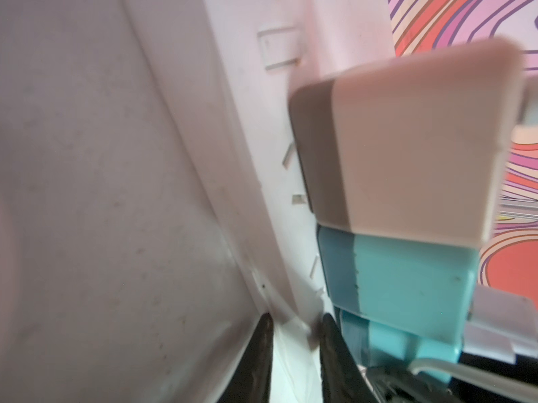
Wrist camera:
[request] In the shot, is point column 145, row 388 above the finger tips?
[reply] no
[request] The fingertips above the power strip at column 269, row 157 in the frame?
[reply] no
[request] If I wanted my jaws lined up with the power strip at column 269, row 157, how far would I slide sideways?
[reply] left 7 millimetres
